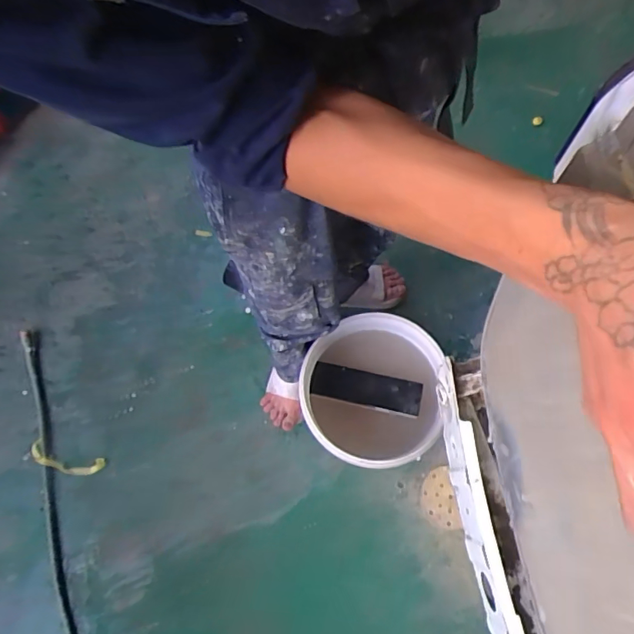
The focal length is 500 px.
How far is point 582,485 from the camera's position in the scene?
0.304m

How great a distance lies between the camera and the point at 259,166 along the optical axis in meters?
0.309

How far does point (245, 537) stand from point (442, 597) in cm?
45.9

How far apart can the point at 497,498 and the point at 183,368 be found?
0.847 metres

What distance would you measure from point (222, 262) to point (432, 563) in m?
0.915

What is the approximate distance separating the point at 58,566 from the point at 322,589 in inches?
23.37

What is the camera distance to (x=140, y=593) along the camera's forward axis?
1109 mm

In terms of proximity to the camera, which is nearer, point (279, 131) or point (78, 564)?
point (279, 131)

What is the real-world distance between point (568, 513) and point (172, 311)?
1.168m

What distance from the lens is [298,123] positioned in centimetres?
30.6

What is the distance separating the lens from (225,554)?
112.4cm

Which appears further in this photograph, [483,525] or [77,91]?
[483,525]

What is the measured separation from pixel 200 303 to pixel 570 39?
147.1cm

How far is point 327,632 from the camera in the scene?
1.096 metres

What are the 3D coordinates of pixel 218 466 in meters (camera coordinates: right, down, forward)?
(-0.237, 0.359, 1.197)

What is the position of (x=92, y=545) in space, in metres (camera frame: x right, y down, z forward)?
(-0.506, 0.515, 1.125)

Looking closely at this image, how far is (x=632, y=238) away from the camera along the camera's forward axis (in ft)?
0.671

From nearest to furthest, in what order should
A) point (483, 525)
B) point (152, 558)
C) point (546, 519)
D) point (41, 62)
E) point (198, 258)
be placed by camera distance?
point (41, 62) → point (546, 519) → point (483, 525) → point (152, 558) → point (198, 258)

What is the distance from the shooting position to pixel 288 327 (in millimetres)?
855

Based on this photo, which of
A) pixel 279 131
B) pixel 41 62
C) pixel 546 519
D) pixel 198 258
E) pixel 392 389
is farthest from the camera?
pixel 198 258

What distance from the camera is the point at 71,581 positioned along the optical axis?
44.00 inches

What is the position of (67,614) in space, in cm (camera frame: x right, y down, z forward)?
(-55.3, 65.9, 110.5)

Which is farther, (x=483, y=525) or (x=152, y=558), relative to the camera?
(x=152, y=558)
